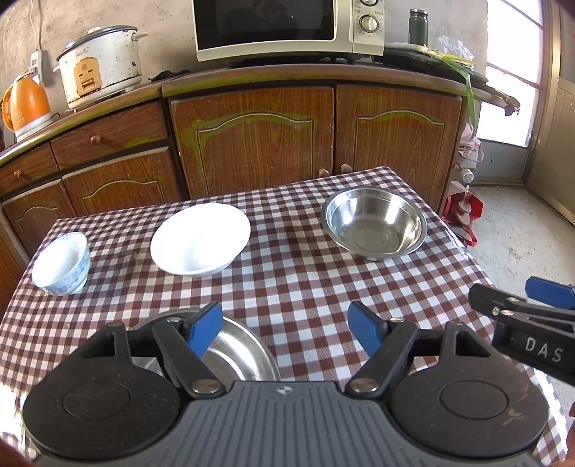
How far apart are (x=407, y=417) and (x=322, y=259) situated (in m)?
0.36

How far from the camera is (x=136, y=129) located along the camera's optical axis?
52.5 cm

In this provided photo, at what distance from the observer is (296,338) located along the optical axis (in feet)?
1.00

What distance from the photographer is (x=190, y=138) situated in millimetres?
556

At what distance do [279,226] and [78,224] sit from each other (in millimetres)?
501

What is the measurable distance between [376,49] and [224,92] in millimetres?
389

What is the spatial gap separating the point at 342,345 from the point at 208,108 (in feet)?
1.73

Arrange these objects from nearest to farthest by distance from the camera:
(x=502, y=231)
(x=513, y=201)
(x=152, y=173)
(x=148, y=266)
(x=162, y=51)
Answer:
(x=148, y=266) < (x=152, y=173) < (x=162, y=51) < (x=502, y=231) < (x=513, y=201)

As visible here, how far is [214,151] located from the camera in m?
0.58

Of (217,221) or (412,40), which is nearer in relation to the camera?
(217,221)

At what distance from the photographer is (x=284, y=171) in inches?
25.09

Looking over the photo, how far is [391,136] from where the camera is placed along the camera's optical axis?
1.959ft

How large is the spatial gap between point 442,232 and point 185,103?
58.3 centimetres

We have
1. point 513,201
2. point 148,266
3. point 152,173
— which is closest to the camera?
point 148,266

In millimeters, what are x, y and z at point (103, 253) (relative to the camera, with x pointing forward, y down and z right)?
(427, 16, -349)

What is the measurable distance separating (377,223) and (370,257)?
0.12 meters

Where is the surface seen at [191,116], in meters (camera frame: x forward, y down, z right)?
(0.523, -0.285, -0.210)

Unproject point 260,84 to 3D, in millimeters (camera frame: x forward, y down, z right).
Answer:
(498, -342, -54)

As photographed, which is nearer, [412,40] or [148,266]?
[148,266]

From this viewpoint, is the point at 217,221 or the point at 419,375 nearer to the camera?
the point at 419,375

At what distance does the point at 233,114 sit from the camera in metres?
0.53

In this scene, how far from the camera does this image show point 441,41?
63.3cm

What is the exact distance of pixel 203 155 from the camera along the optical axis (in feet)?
1.93
